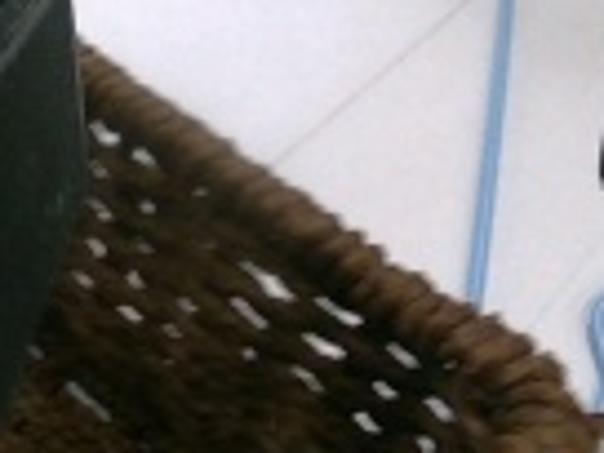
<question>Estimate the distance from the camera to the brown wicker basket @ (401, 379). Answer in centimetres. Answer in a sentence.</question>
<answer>That's 15.0cm.</answer>
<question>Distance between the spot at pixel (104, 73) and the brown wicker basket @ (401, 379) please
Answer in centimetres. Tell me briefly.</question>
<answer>Approximately 7.2cm.</answer>
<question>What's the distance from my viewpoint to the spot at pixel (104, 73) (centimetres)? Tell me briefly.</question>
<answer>Maybe 16.6cm.</answer>
